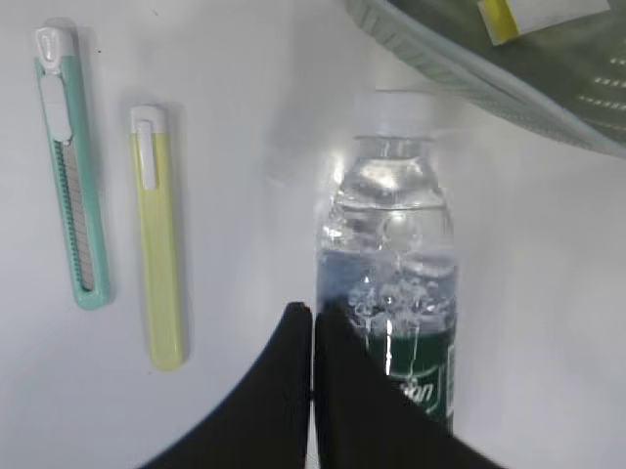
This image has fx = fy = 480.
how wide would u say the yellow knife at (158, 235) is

0.015m.

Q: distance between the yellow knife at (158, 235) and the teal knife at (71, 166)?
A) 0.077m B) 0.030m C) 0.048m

C

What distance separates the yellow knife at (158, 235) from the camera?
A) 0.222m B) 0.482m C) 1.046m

A

